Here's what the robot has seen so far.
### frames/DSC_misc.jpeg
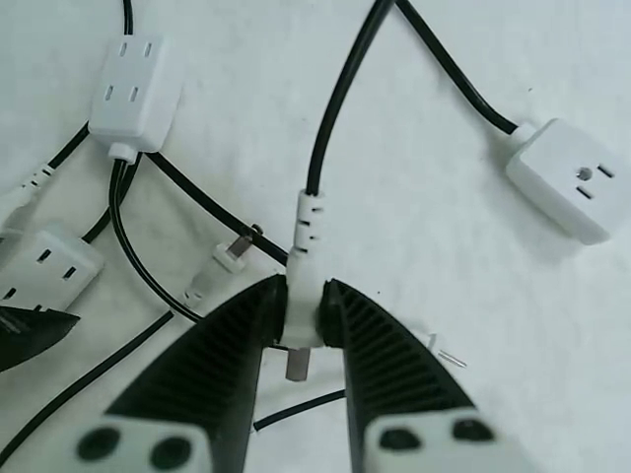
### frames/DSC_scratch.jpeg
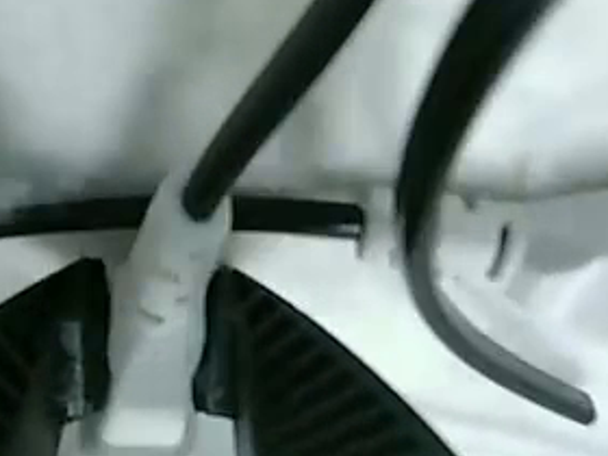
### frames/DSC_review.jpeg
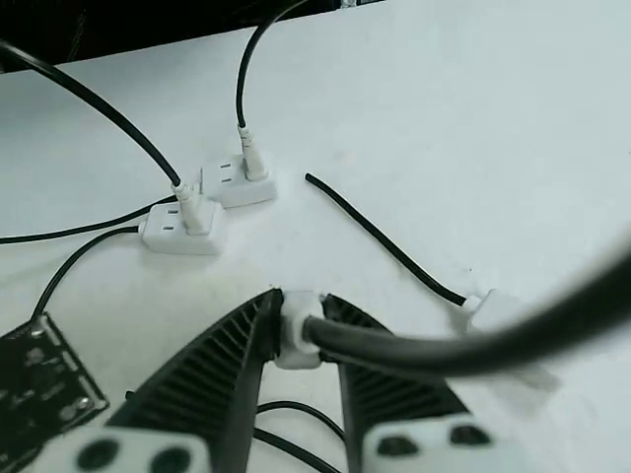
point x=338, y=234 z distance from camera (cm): 27.2
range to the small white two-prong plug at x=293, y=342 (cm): 12.3
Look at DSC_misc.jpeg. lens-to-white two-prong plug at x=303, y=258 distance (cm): 13.0
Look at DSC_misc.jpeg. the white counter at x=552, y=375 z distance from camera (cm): 18.6
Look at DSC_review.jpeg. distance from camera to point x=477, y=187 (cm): 27.3
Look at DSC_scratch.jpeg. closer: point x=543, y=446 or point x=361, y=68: point x=361, y=68
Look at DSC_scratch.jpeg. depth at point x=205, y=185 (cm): 9.8
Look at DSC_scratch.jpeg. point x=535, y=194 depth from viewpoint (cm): 10.8
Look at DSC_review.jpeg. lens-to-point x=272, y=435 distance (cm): 22.1
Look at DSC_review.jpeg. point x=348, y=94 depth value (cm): 32.5
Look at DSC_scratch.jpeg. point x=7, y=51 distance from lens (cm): 9.0
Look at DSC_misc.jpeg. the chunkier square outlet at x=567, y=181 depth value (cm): 17.5
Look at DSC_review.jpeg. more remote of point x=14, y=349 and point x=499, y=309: point x=499, y=309
